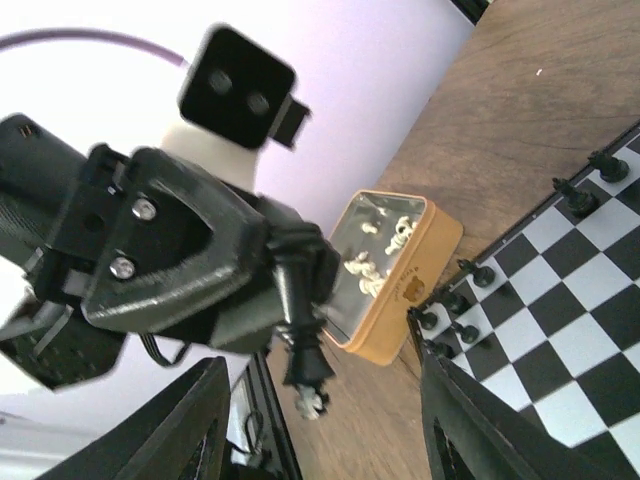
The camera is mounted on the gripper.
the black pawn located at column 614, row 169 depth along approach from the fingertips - 20.5 centimetres
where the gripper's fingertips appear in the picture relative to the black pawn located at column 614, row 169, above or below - below
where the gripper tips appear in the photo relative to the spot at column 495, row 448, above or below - above
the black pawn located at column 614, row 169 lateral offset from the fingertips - right by 21.0 centimetres
